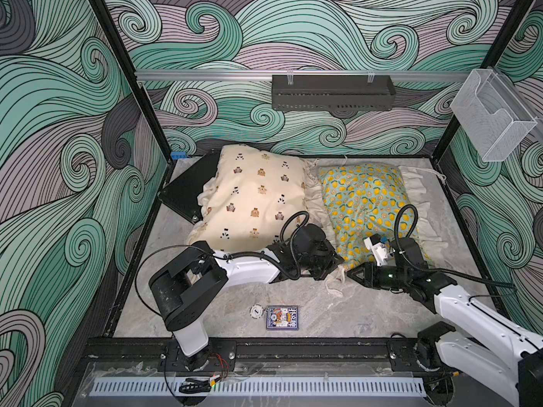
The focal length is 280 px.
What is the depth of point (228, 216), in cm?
88.1
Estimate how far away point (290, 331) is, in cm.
78.6
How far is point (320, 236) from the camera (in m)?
0.689
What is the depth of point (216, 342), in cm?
76.9
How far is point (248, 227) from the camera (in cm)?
90.9
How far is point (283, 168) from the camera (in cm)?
102.7
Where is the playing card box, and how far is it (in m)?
(277, 317), 0.799 m
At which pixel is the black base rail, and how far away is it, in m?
(223, 349), 0.755 m
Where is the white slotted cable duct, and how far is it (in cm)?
(409, 386), 71.0 cm
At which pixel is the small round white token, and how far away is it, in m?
(256, 311), 0.824 m
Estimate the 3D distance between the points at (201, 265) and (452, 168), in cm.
108.2
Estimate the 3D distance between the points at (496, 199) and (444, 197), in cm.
18.8
